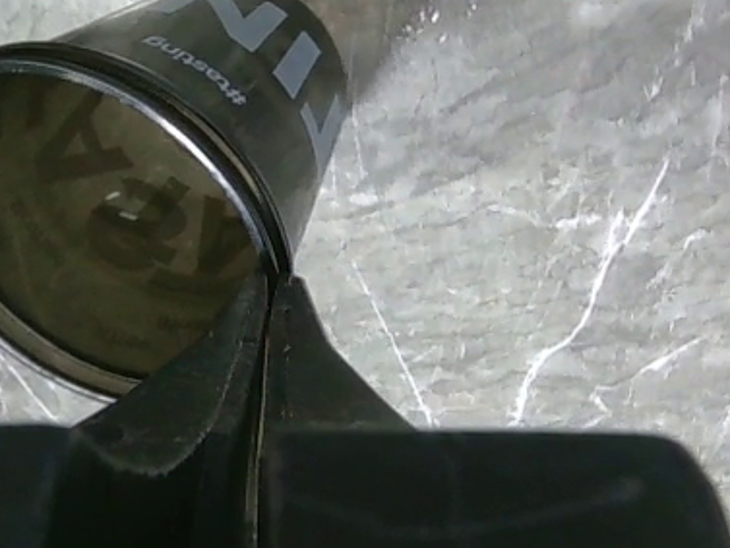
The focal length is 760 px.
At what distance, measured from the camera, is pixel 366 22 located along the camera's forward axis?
21.6 centimetres

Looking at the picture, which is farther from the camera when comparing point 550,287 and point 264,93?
point 550,287

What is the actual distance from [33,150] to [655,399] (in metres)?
0.229

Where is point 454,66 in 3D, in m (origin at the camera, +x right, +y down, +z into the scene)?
(0.026, -0.060, 0.219)

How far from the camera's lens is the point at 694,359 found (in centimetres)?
27.3

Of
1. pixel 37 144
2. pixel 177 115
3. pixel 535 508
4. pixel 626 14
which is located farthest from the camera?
pixel 626 14

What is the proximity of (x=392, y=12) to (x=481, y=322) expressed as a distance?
12.1 centimetres

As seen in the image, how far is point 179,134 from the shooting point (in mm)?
128

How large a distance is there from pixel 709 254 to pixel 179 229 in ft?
0.531

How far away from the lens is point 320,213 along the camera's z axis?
0.267m

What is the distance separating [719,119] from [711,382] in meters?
0.105

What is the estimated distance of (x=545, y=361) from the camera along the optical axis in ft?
0.948

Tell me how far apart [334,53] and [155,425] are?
0.509 feet

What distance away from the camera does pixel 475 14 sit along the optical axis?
0.208m

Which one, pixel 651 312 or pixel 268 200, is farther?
pixel 651 312

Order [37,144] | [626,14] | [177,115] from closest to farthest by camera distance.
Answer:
[177,115] < [37,144] < [626,14]

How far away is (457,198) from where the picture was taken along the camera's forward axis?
0.819 feet

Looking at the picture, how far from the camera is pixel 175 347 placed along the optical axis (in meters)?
0.180

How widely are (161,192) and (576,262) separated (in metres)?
0.139

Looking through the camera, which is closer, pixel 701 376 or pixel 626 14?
pixel 626 14

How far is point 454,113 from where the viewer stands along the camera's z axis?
0.753ft

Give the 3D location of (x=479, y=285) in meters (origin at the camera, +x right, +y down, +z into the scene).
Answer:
(0.039, 0.004, 0.272)

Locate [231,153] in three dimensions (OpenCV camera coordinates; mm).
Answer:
(-24, -21, 132)
